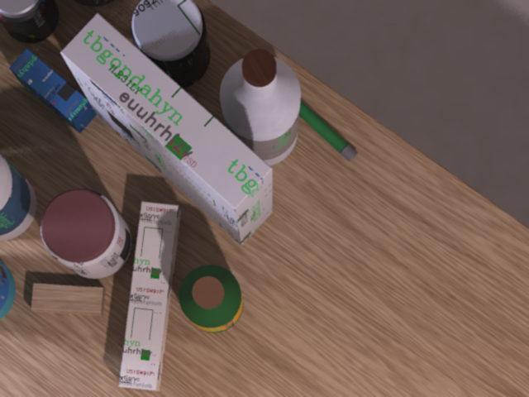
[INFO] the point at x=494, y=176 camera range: 2.27 meters
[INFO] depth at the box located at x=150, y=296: 1.52 meters
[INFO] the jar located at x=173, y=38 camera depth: 1.46 meters
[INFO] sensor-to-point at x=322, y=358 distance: 1.55 meters
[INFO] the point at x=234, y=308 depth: 1.45 meters
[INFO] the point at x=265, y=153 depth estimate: 1.50 meters
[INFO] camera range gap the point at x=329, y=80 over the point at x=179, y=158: 1.00 meters
